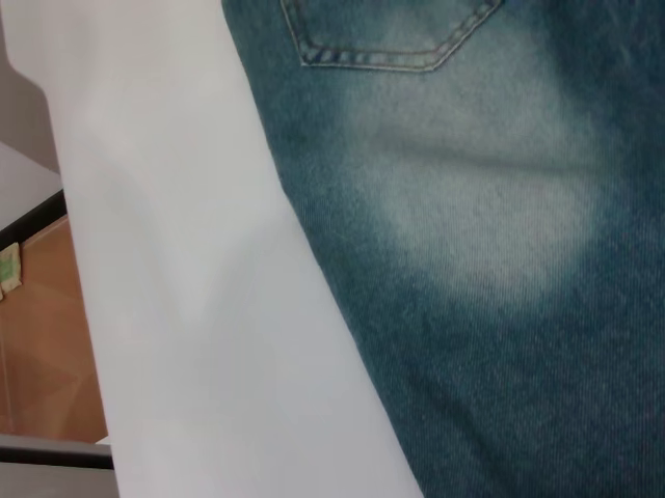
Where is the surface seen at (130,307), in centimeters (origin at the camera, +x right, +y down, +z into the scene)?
(-9.9, 2.7, 29.9)

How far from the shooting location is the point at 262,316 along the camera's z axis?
0.883 feet

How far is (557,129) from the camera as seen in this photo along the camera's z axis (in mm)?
246

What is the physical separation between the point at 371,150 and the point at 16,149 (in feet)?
4.03

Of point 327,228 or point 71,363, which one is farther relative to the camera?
point 71,363

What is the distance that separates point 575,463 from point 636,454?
1.9cm

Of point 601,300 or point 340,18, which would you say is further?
point 340,18

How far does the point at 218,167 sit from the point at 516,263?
0.15 m

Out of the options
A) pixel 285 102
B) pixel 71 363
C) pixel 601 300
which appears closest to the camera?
pixel 601 300

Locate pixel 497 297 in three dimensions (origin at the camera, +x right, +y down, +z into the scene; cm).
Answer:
(5.9, 1.7, 23.4)

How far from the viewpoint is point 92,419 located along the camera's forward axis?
1.23 metres

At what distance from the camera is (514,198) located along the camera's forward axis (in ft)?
0.80

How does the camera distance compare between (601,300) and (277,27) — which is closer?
(601,300)

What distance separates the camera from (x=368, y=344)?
24.6 cm

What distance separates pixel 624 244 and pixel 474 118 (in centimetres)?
8.0

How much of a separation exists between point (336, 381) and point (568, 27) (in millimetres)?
170

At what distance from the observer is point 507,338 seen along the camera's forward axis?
0.23 meters

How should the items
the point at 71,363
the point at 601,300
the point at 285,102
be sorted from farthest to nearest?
the point at 71,363, the point at 285,102, the point at 601,300

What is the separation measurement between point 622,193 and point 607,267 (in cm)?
2.8

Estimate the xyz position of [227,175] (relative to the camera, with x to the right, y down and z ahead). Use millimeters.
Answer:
(-54, -36, 303)

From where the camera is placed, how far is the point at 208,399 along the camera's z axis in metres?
0.27

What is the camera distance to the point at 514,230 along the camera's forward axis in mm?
239

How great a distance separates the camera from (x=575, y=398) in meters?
0.21
